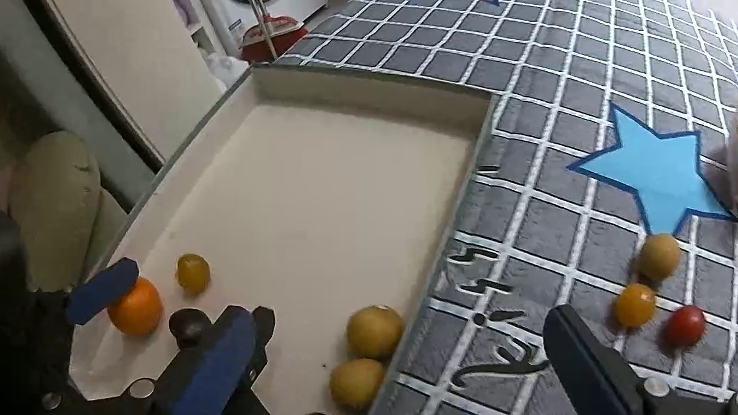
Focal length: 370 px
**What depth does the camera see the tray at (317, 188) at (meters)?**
0.240 meters

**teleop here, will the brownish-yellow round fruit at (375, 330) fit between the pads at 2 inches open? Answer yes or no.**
yes

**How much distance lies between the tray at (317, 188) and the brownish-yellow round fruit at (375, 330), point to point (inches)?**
4.4 inches

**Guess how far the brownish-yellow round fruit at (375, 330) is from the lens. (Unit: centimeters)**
16.2 centimeters

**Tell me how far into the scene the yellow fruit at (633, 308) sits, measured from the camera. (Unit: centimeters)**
15.3 centimeters

